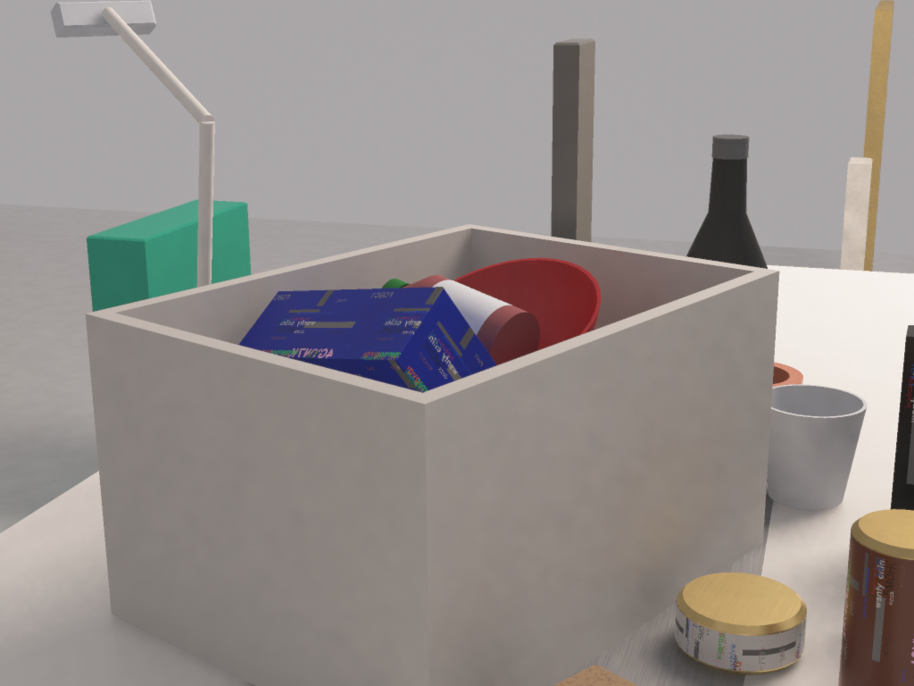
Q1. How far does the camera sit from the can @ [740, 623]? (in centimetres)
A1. 84.7

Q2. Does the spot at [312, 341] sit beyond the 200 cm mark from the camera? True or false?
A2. False.

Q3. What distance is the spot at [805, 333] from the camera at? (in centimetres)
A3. 164.2

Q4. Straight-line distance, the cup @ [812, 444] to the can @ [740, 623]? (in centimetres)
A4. 27.8

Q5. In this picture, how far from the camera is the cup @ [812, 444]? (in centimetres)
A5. 108.3

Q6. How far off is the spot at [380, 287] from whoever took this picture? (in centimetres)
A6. 107.8

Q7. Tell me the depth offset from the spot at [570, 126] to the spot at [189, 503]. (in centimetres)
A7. -136.8

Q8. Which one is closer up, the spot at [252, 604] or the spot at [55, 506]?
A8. spot at [252, 604]

